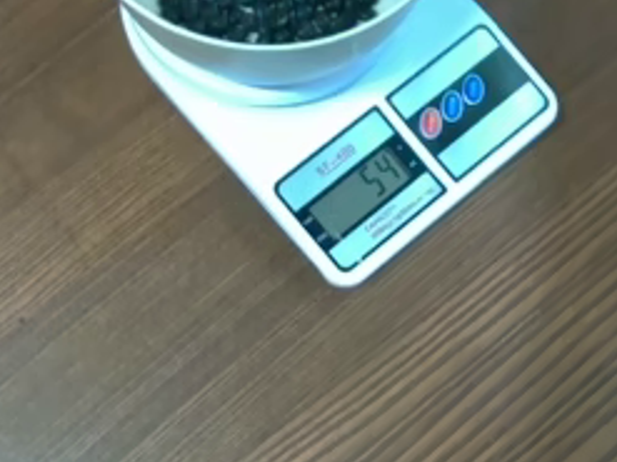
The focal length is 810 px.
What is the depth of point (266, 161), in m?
0.390
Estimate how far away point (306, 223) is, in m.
0.388
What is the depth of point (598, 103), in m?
0.430
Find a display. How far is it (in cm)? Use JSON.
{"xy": [378, 176], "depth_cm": 39.5}
